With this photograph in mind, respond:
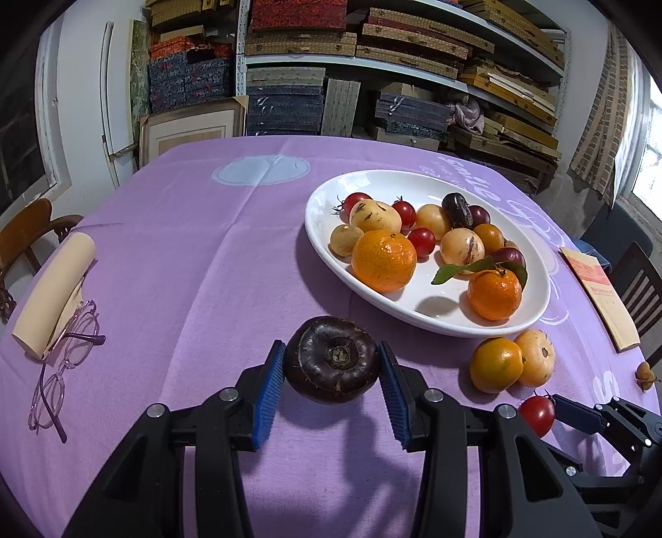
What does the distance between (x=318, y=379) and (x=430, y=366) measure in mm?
95

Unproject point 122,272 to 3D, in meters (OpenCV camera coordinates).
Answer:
(-0.213, -0.010, 0.192)

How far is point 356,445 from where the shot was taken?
12.0 centimetres

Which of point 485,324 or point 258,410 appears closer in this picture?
point 258,410

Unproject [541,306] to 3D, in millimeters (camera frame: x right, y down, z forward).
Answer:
(172, 20, 158)

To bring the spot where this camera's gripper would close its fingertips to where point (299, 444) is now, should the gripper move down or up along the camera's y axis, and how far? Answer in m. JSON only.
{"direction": "down", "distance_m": 0.054}

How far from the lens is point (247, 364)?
0.490ft

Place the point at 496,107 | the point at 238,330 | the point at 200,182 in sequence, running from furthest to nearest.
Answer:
the point at 496,107, the point at 200,182, the point at 238,330

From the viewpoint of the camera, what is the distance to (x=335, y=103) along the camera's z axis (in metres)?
1.06

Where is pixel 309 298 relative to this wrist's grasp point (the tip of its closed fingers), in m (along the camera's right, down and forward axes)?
(-0.018, -0.022, 0.063)

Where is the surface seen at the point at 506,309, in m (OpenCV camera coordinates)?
(0.130, 0.020, 0.157)

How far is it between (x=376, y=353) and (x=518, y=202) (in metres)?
0.55

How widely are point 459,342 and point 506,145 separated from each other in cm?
143.7

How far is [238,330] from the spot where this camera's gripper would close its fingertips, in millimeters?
75

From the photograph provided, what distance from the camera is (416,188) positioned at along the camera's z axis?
31.2 centimetres

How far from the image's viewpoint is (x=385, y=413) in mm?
135

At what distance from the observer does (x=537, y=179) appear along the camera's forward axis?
115.9 cm

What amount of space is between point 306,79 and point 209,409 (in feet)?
4.49

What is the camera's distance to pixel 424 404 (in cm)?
7.3

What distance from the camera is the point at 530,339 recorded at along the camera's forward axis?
139 mm

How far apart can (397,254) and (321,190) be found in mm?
123

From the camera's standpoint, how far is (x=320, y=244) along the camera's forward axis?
0.18m

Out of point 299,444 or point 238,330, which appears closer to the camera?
point 299,444

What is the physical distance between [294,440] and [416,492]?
75 mm

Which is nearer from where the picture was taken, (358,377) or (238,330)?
(358,377)

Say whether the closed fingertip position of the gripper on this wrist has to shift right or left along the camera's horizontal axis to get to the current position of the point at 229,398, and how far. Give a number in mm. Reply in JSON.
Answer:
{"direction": "left", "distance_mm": 34}

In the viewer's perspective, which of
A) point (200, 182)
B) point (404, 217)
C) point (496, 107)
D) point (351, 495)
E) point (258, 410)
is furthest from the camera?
point (496, 107)
